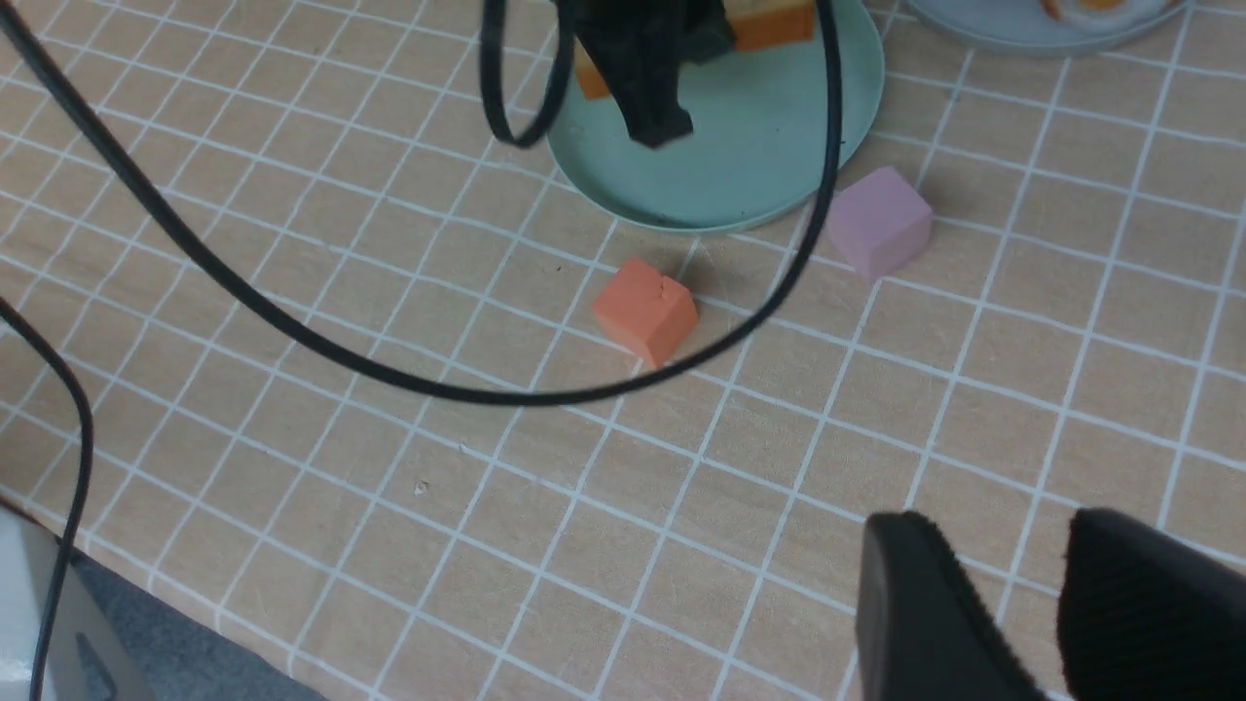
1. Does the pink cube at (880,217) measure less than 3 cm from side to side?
No.
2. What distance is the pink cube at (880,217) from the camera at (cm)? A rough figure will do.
About 42 cm.
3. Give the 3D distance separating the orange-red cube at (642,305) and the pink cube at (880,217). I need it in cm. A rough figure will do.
About 12 cm.
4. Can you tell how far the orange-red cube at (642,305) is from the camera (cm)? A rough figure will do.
About 43 cm.
